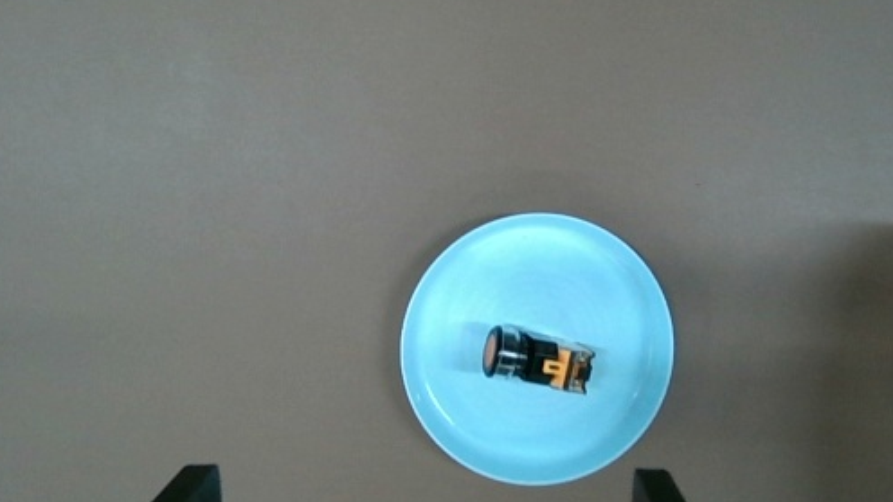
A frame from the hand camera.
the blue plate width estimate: 18.5 centimeters
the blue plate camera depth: 48.2 centimeters
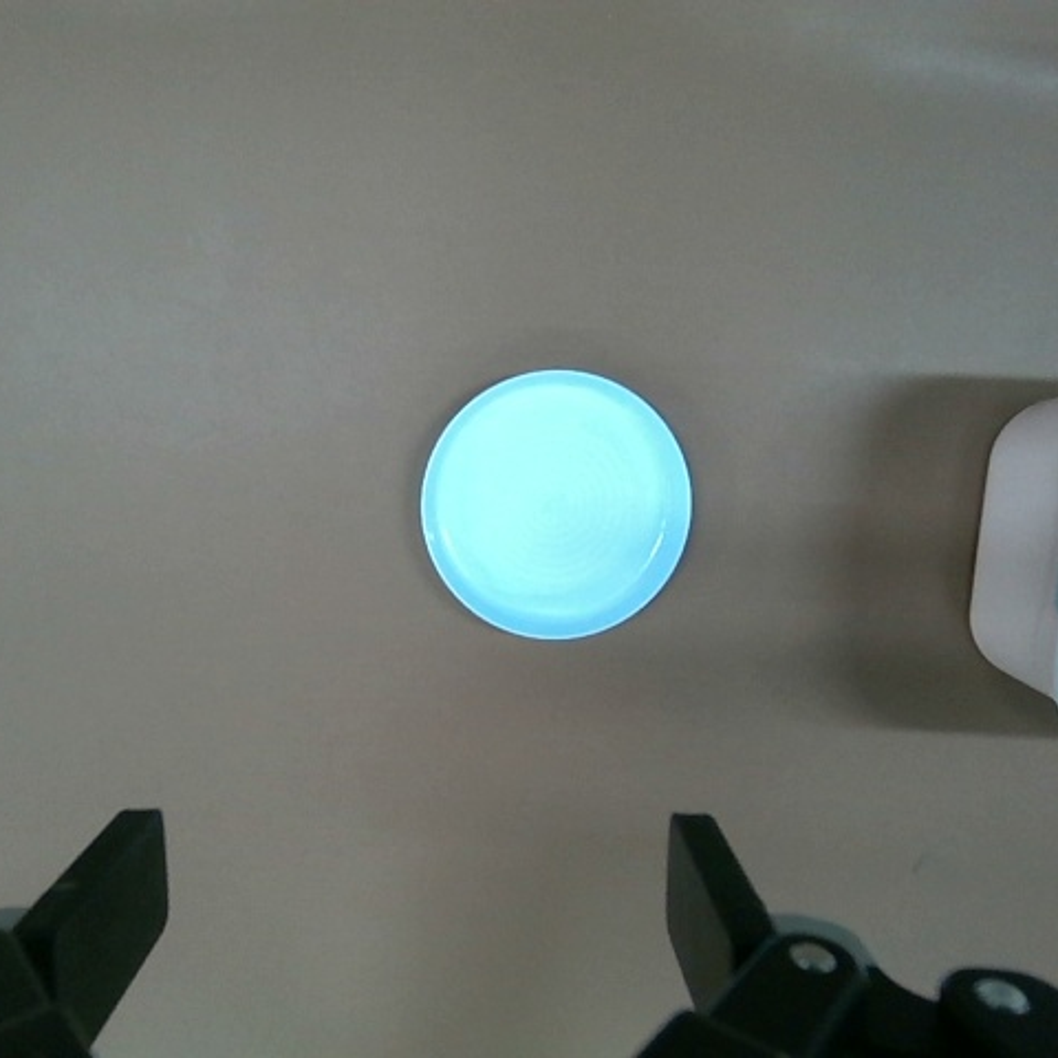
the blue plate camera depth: 60.0 centimeters
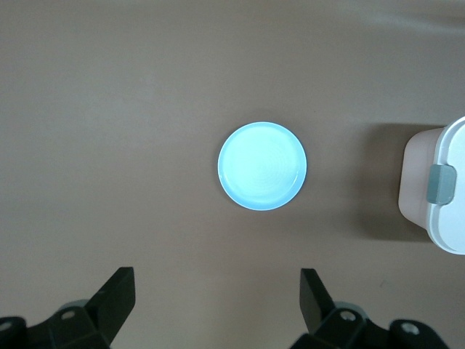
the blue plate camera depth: 60.1 centimeters
